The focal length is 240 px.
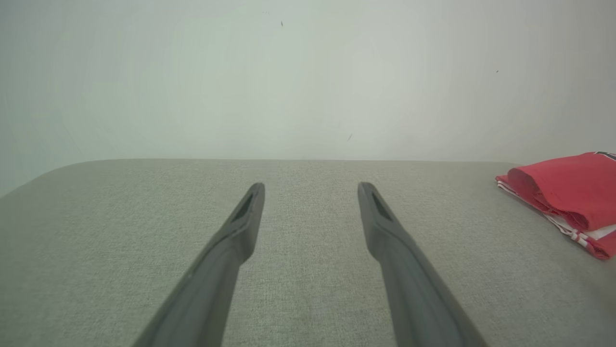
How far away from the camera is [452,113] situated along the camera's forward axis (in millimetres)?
635

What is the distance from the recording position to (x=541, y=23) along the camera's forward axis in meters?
0.552

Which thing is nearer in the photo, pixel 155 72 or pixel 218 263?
pixel 218 263

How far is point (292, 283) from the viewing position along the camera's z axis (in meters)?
0.215

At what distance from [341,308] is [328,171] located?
25.3 centimetres

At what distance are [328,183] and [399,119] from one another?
0.368 m

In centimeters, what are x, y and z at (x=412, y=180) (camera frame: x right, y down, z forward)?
(18.4, -0.8, 41.1)

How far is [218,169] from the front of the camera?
1.302ft

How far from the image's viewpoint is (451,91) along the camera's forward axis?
60.5cm

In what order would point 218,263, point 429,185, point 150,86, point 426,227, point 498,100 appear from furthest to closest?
1. point 498,100
2. point 150,86
3. point 429,185
4. point 426,227
5. point 218,263

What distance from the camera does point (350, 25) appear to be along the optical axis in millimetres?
503

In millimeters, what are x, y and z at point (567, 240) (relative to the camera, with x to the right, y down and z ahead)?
(356, 77, 300)

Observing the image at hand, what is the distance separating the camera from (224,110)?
0.549 m

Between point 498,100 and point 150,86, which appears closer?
point 150,86

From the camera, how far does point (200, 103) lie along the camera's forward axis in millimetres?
536

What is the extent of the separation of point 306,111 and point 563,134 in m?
0.857

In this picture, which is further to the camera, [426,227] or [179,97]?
[179,97]

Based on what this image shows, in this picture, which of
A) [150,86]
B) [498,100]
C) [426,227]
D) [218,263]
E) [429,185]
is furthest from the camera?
[498,100]

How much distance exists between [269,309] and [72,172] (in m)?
0.424

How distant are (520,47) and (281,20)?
24.39 inches

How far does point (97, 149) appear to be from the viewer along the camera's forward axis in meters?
0.549

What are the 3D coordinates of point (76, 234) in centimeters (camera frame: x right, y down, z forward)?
(-26.1, 5.6, 24.7)

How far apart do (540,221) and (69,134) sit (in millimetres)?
954
